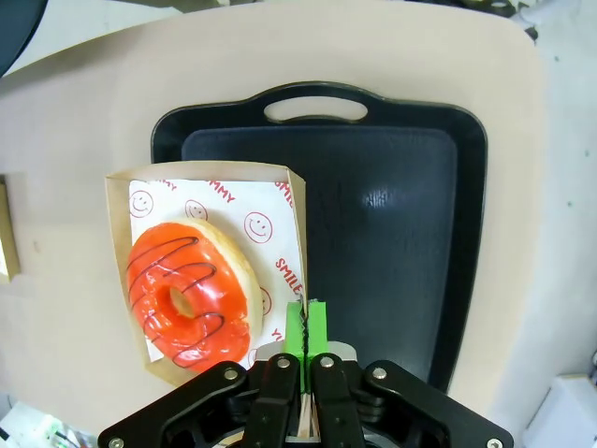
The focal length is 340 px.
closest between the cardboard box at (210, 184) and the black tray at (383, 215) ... cardboard box
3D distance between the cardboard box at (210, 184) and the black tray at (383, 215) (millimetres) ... 168
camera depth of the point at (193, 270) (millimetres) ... 163
